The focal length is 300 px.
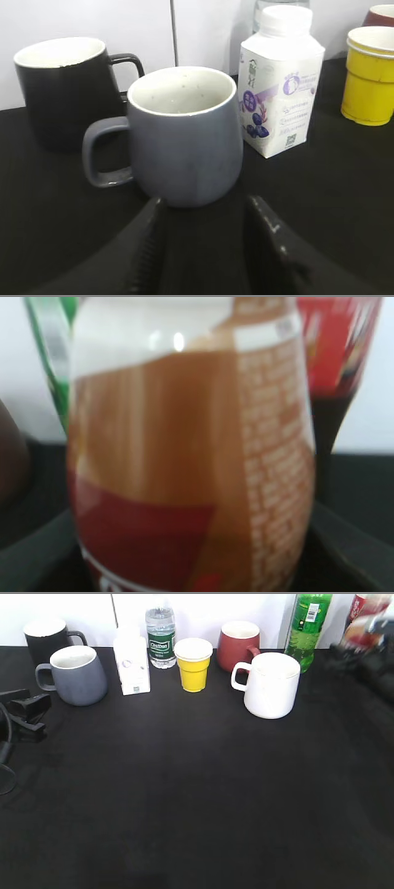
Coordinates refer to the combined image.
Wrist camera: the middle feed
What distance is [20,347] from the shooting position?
0.858 ft

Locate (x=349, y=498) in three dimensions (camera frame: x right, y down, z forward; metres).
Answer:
(0.109, 0.047, 0.220)

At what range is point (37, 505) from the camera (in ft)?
0.767

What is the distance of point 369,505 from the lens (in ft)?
0.701

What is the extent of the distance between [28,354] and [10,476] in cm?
10.7

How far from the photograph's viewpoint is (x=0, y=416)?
0.229 m

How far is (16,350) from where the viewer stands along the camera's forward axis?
0.264 m

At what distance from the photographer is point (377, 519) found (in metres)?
0.201

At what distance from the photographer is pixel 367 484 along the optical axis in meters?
0.230

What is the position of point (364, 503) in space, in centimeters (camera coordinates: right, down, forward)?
(11.8, 4.9, 21.5)

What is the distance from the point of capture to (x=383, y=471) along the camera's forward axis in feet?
0.796

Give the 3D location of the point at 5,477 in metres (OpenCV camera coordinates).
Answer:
(-0.146, 0.033, 0.231)

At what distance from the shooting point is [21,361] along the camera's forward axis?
0.270 m
